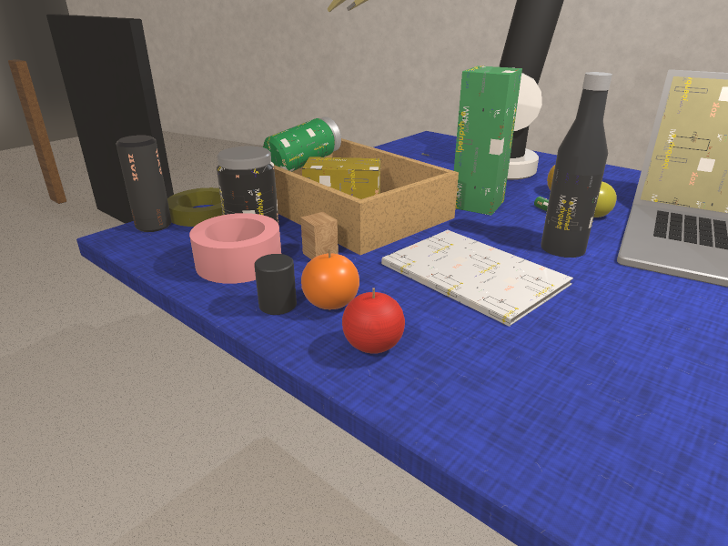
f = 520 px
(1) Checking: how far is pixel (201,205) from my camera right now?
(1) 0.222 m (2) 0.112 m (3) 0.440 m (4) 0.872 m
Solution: 4
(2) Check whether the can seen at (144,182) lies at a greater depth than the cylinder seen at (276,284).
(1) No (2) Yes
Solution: 2
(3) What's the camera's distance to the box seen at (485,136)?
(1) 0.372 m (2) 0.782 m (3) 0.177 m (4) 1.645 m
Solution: 2
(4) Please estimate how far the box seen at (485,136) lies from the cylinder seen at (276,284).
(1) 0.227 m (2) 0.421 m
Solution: 2
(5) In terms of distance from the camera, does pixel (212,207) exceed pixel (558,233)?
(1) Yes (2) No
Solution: 1
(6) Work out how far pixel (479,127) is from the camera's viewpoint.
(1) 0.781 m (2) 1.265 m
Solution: 1
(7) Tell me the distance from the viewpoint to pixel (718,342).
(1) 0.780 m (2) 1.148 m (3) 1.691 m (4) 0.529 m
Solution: 4
